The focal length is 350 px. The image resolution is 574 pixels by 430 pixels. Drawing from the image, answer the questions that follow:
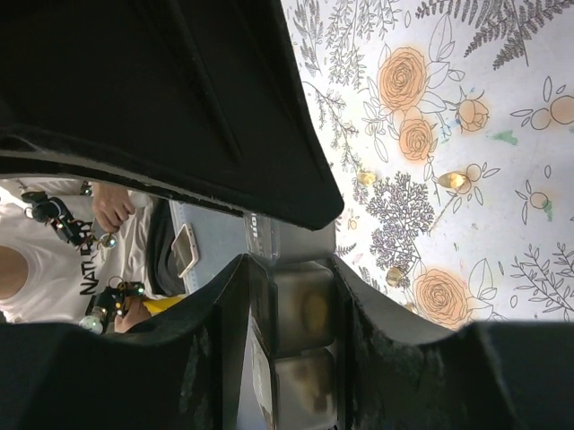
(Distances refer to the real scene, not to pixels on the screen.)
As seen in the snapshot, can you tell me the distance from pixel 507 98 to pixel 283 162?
0.148 meters

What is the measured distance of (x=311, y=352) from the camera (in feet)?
0.371

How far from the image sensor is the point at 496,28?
6.98 inches

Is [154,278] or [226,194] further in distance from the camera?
[154,278]

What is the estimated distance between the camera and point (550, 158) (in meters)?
0.166

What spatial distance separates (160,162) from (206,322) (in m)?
0.037

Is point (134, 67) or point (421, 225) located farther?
point (421, 225)

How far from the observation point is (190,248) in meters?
0.691

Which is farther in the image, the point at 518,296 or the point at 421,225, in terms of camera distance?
the point at 421,225

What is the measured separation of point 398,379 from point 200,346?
0.122 ft

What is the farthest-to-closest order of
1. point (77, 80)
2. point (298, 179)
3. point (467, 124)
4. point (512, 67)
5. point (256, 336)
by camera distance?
point (467, 124) > point (512, 67) > point (256, 336) > point (298, 179) > point (77, 80)

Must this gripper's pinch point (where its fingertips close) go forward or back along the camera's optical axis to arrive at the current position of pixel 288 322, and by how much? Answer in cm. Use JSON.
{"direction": "back", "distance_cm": 3.9}

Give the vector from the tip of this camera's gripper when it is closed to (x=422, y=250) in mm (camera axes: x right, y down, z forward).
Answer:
(91, 2, 88)

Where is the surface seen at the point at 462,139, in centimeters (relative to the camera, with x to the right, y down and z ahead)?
(9.9, -4.6, 20.2)

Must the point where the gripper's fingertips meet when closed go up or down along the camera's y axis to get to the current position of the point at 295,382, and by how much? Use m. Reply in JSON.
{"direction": "down", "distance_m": 0.033}

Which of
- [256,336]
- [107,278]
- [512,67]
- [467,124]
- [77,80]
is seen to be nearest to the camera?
[77,80]

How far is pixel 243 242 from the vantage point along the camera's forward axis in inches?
19.20

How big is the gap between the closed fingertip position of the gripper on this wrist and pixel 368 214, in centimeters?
14.4

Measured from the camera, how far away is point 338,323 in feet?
0.356

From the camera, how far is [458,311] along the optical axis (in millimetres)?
221

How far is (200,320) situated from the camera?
0.260ft

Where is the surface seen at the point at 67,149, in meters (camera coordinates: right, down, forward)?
(-0.041, -0.013, 0.063)

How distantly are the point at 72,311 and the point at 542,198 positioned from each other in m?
1.163

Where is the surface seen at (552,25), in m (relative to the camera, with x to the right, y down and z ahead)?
(0.119, -0.088, 0.158)

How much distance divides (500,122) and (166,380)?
0.198 meters

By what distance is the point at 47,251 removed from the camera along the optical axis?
3.341 feet

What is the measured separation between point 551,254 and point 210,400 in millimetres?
177
